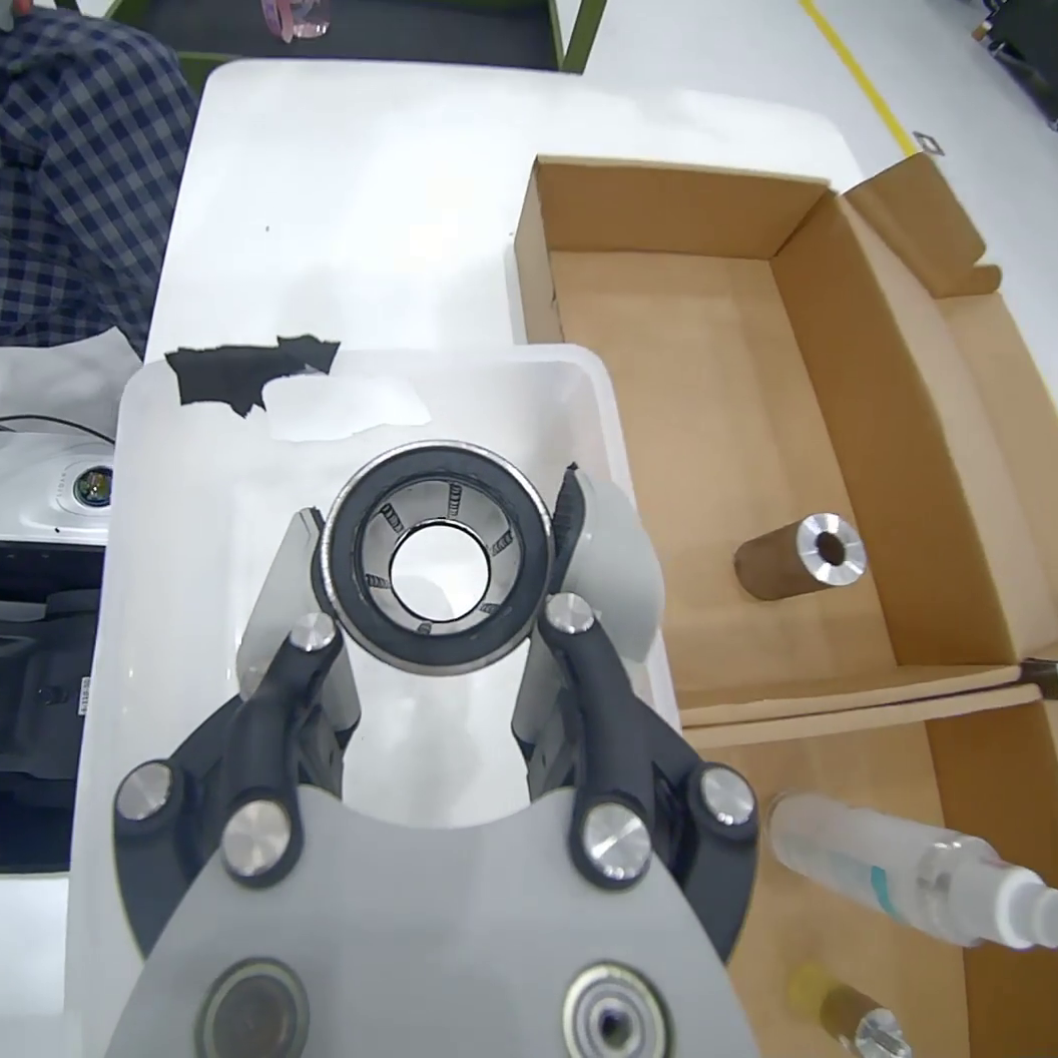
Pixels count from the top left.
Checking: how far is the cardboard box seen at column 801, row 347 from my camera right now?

Approximately 32.6 cm

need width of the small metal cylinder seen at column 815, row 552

Approximately 3.6 cm

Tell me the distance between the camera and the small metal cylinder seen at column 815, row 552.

Approximately 22.7 cm

